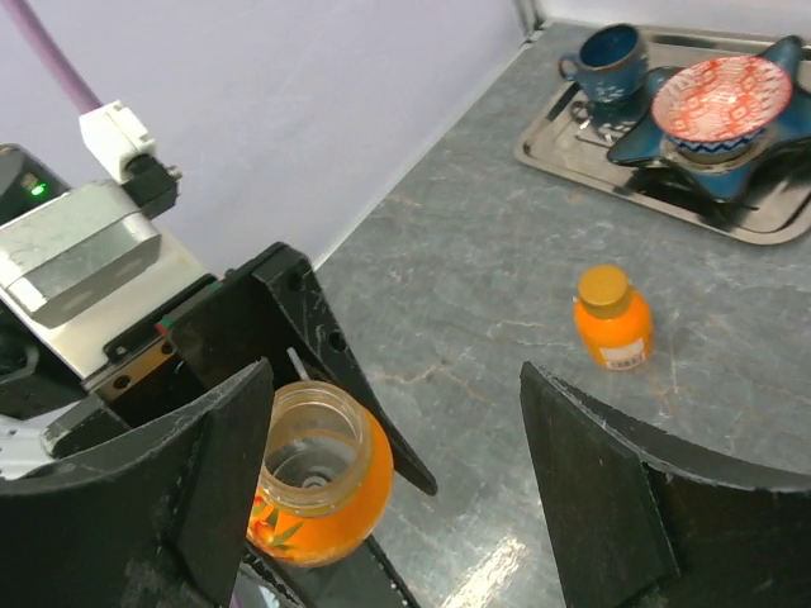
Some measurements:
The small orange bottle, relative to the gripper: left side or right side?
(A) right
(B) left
A
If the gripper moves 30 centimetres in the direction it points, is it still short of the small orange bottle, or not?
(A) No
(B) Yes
A
